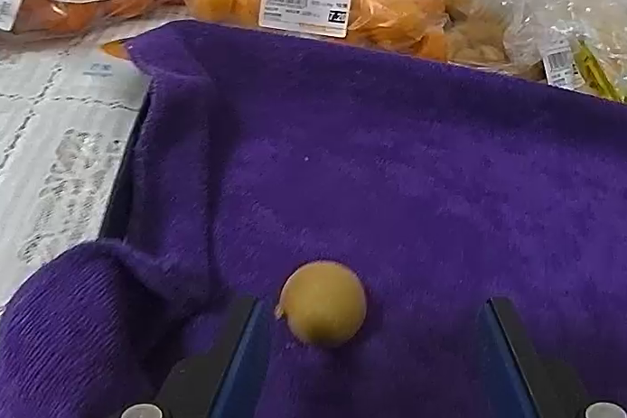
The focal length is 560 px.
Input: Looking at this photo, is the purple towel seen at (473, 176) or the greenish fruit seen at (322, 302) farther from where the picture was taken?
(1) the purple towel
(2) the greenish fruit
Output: (1) the purple towel
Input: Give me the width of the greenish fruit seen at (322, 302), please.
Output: 26 mm
